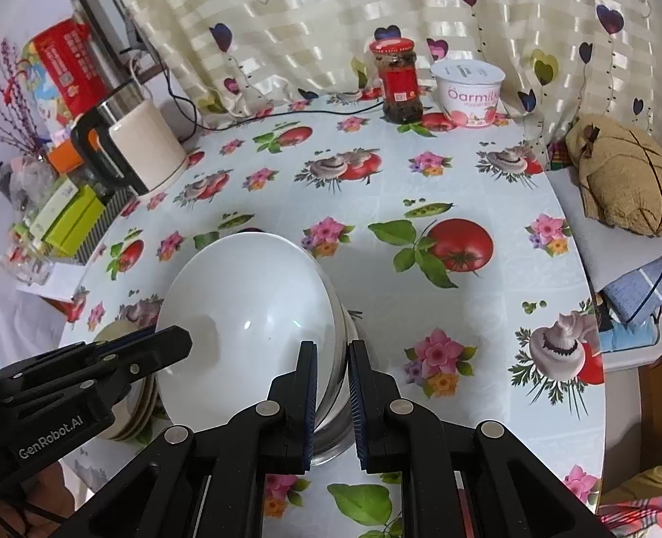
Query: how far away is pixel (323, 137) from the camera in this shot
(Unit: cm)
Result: ~45.3 cm.
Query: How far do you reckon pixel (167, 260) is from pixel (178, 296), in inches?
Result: ~10.7 in.
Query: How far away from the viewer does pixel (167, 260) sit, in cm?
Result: ~38.1 cm.
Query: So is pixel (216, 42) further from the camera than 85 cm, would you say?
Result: No.
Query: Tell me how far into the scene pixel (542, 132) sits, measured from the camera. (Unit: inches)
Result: ~17.8 in.
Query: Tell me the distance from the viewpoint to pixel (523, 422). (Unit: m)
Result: ~0.168 m.
